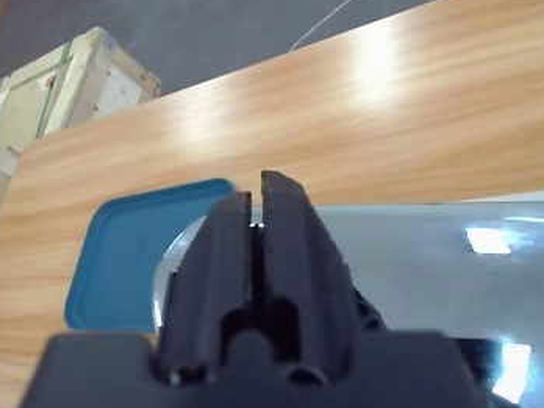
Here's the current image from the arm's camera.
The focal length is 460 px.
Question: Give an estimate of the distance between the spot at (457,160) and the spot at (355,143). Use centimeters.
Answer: About 9.2 cm, straight-line.

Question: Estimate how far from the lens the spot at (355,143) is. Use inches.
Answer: 16.8 in.

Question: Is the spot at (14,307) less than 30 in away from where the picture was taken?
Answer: Yep.

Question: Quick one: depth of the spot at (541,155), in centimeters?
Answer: Somewhere near 33.9 cm.

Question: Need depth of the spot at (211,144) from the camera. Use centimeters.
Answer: It's 53.3 cm away.

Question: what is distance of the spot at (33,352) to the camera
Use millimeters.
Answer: The camera is 540 mm from the spot at (33,352).

